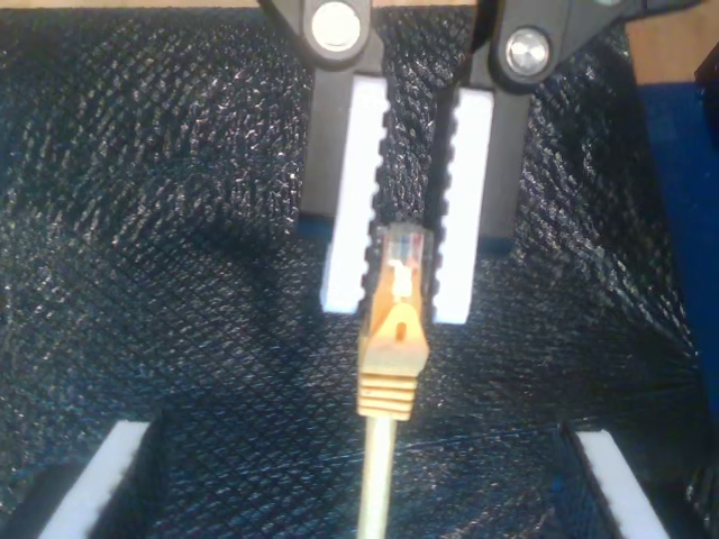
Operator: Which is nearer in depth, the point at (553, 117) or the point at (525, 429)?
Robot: the point at (525, 429)
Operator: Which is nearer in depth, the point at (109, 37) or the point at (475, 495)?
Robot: the point at (475, 495)
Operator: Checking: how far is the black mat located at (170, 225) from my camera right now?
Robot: 470 mm
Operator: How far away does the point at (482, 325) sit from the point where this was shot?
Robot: 470 mm
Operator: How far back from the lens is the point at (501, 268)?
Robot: 484 mm
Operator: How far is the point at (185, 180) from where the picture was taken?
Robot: 480 mm
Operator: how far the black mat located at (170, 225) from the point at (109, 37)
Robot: 155 mm
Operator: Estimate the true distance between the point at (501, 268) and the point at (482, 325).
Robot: 44 mm
